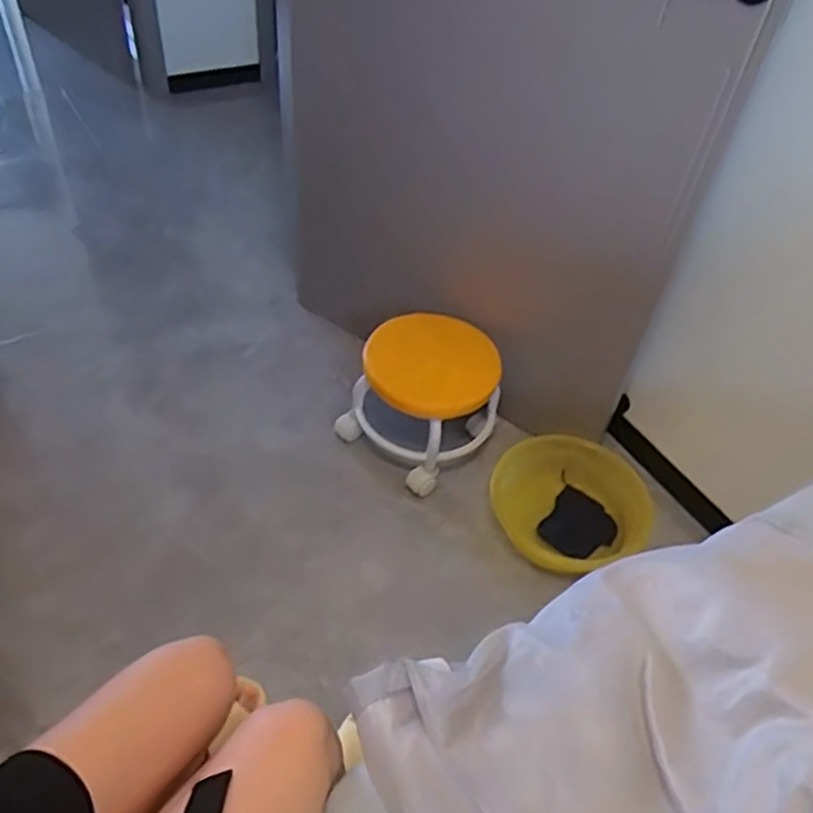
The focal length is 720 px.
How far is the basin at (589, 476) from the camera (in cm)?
138.0
